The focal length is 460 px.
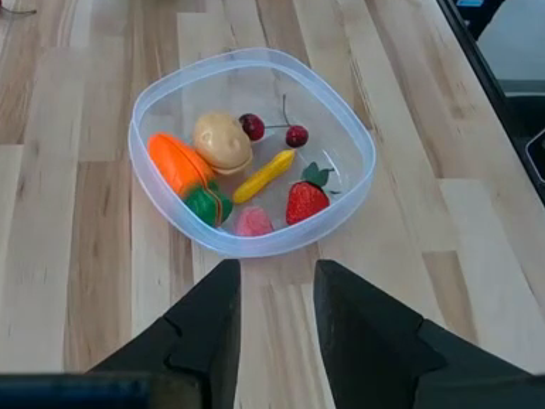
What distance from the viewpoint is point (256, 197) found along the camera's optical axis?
1.238 feet

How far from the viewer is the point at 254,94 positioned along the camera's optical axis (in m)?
0.44

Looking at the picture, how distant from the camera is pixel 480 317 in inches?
14.15

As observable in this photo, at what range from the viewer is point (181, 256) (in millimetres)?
341

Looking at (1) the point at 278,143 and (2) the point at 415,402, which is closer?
(2) the point at 415,402

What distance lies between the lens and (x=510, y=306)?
1.212 ft

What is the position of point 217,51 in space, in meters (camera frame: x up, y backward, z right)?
(0.157, -0.468, -0.057)

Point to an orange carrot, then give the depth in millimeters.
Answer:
(177, 167), 329 millimeters

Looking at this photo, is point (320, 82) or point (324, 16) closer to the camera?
point (320, 82)

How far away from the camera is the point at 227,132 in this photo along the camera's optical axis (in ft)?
1.18

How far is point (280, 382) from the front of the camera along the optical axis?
306 millimetres

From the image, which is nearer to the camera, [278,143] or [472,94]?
[278,143]

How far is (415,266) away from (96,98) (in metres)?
0.31

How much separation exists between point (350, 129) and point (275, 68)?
101mm

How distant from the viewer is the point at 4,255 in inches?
12.40

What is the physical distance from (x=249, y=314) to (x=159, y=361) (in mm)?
272

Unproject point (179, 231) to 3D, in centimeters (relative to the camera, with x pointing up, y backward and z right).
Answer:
(-2.1, -35.1, -7.2)

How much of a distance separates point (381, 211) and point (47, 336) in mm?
274
